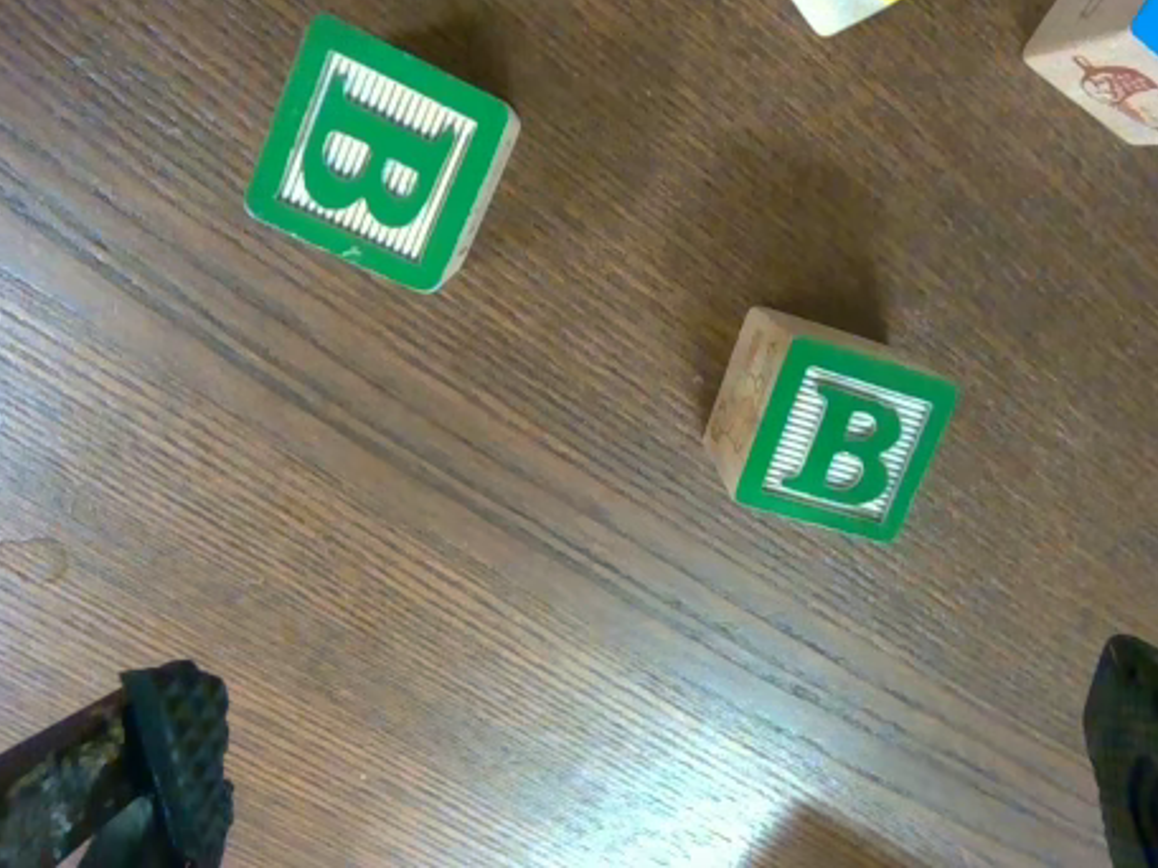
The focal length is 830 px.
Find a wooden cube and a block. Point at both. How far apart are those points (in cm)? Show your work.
Wooden cube: pixel (836, 1), depth ≈ 13.3 cm
Block: pixel (389, 135), depth ≈ 11.7 cm
Gap in the image plane ≈ 7.3 cm
Depth gap = 13.3 - 11.7 = 1.6 cm
Total distance = sqrt(gap in the image plane^2 + depth gap^2) = sqrt(7.3^2 + 1.6^2) = 7.5 cm
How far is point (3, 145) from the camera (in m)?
0.14
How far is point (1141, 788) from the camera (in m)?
0.08
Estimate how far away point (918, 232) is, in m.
0.16
